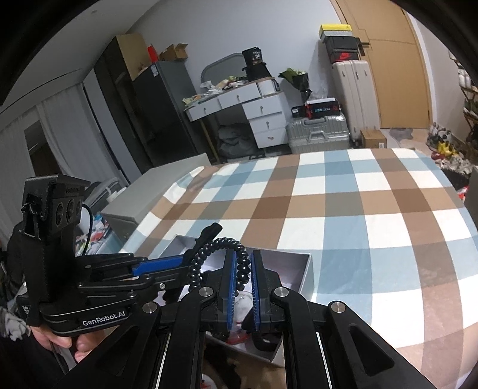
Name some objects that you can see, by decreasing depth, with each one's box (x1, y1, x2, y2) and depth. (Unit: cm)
- dark gray refrigerator: [133, 61, 210, 163], 152.7 cm
- white drawer desk: [186, 78, 292, 155], 143.6 cm
- silver suitcase: [286, 115, 350, 154], 114.5 cm
- cardboard box: [361, 130, 387, 149], 97.8 cm
- white suitcase: [333, 61, 380, 140], 95.5 cm
- gray open box: [155, 235, 315, 367], 17.3 cm

